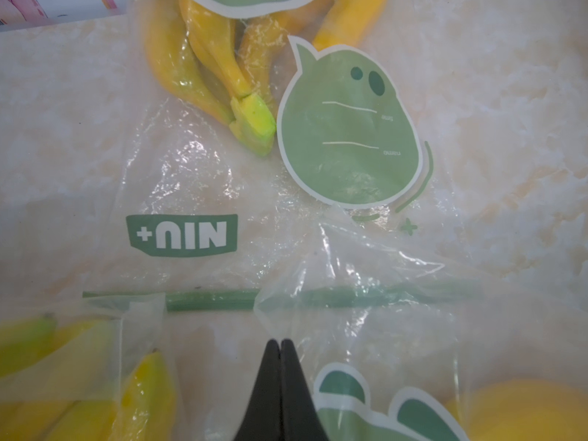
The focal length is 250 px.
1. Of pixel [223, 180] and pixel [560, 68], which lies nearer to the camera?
pixel [223, 180]
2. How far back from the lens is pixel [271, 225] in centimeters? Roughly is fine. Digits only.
18
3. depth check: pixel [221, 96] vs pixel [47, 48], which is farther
pixel [47, 48]
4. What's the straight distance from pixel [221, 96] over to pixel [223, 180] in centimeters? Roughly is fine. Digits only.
6
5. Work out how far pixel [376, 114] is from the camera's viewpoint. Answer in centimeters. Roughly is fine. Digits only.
18
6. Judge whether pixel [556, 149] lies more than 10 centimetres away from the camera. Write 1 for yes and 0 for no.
1
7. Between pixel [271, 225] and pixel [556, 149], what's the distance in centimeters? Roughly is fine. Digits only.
23
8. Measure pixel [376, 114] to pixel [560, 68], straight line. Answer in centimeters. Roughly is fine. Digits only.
18
